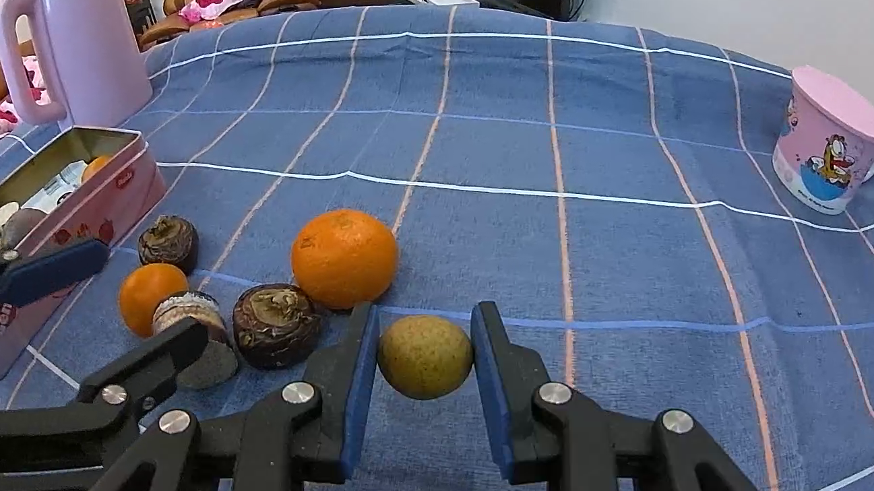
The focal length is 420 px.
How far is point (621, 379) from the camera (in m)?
0.138
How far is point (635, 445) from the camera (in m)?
0.060
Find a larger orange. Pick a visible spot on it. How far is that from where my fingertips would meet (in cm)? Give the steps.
Where the fingertips would meet: pixel (424, 320), depth ≈ 12.9 cm
Larger orange: pixel (343, 258), depth ≈ 16.2 cm
Forward = object depth − fingertip depth = 16.2 − 12.9 = 3.3 cm
Right of the fingertips ≈ -3.2 cm
Down from the fingertips ≈ -1.6 cm
Distance = √(forward² + right² + down²) = √(3.3² + (-3.2)² + (-1.6)²) = 4.9 cm
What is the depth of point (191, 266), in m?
0.195
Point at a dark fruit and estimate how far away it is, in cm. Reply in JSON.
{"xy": [275, 318], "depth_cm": 15.0}
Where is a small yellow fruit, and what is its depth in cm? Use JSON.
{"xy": [425, 355], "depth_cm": 10.6}
